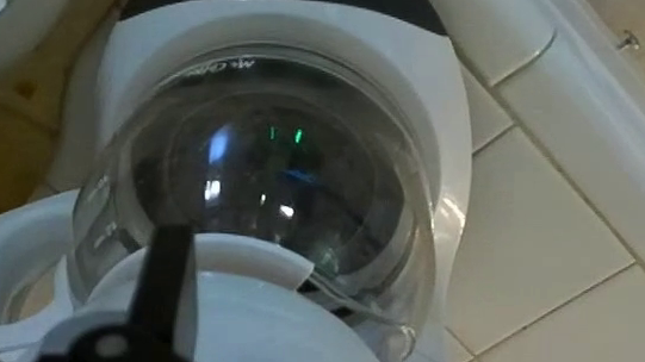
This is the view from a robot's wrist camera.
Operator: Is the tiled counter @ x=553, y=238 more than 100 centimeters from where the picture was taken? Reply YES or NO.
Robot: NO.
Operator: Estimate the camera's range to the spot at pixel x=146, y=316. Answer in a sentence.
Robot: Seen from the camera, the spot at pixel x=146, y=316 lies at a depth of 12.6 centimeters.
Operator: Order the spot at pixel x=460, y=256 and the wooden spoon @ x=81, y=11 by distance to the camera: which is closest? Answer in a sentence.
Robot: Between the wooden spoon @ x=81, y=11 and the spot at pixel x=460, y=256, the nearer to the camera turns out to be the wooden spoon @ x=81, y=11.
